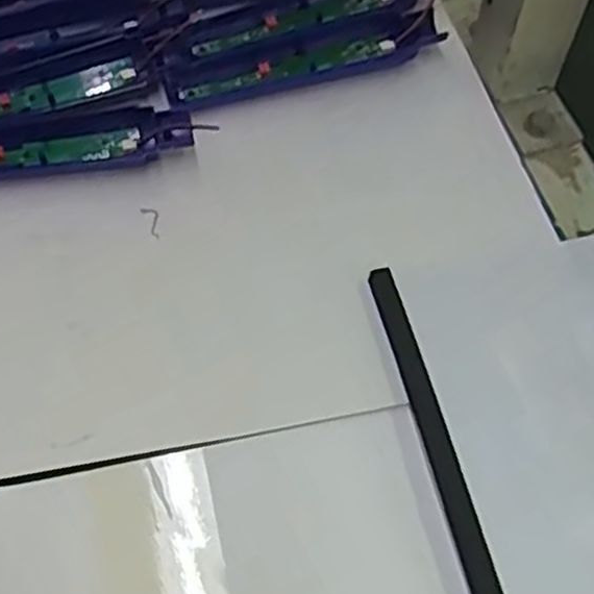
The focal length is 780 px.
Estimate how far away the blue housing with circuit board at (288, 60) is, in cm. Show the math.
Edges: (166, 96), (435, 27)
True size: about 17.0 cm
Size in pixels = sqrt((435 - 166)^2 + (96 - 27)^2) = 278 px
Depth = focal length * true size / size in pixels = 780 * 17.0 / 278 = 47.7 cm
